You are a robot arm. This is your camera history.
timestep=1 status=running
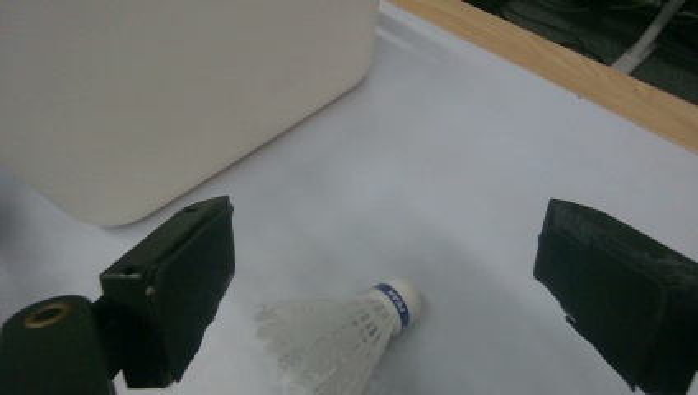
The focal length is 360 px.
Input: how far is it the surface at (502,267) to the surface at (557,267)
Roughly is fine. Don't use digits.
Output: Six inches
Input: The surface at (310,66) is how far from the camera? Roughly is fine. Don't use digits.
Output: Nine inches
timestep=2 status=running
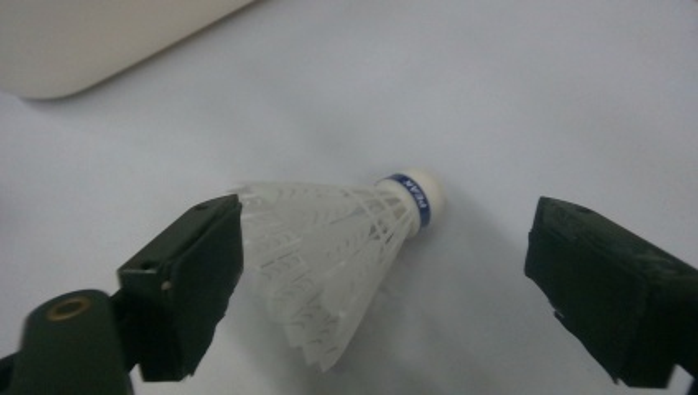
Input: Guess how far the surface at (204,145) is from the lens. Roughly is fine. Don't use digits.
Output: Seven inches
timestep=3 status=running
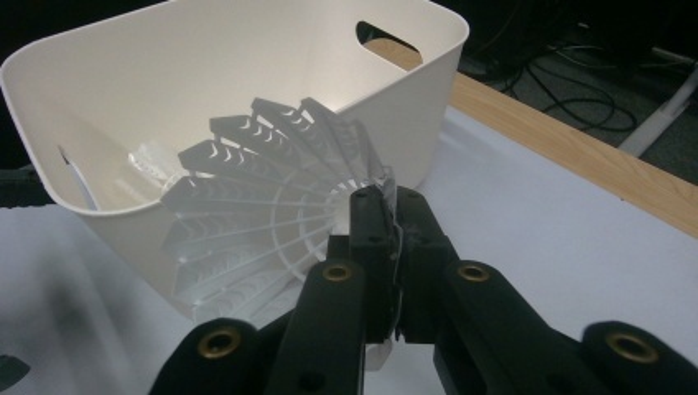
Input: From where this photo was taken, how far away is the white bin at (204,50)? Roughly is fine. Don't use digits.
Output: Twelve inches
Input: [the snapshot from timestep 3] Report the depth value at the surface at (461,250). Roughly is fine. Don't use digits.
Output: Twelve inches
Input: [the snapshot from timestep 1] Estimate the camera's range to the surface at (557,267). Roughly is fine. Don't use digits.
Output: Three inches
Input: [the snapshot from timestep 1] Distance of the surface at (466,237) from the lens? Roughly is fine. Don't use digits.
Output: Nine inches
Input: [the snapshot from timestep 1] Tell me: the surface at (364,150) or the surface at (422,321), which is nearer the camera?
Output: The surface at (422,321)
